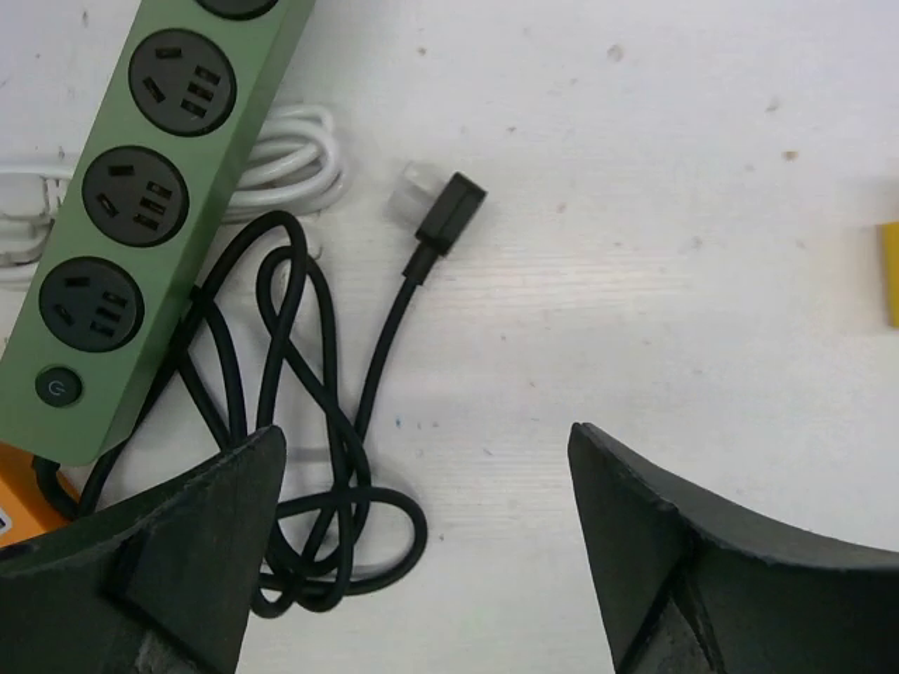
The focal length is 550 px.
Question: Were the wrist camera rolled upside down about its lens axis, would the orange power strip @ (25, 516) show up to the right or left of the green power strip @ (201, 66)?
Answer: right

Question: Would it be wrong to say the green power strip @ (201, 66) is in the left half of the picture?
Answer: no

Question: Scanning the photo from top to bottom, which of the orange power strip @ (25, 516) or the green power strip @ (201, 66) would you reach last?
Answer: the orange power strip

